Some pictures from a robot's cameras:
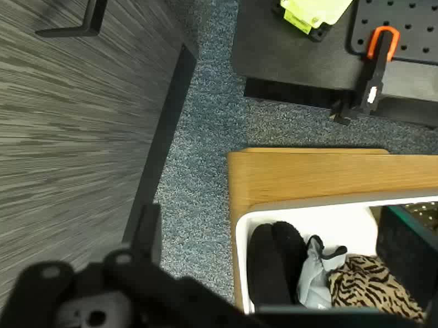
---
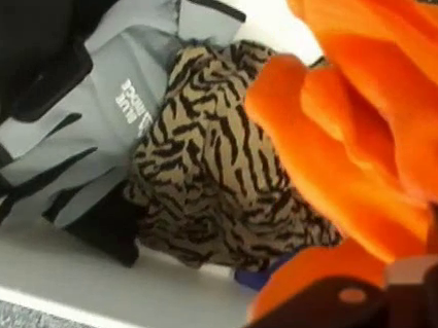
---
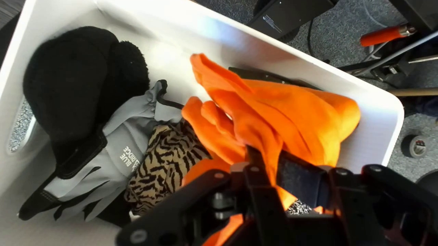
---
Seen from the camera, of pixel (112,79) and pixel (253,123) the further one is pixel (112,79).
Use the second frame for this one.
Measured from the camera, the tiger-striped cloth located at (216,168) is 51.8 centimeters away.
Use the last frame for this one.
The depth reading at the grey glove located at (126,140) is 29.9 centimeters.
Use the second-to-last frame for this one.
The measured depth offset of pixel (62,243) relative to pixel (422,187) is 38.1 centimeters.
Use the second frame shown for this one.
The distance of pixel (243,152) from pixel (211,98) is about 4.1 centimeters.
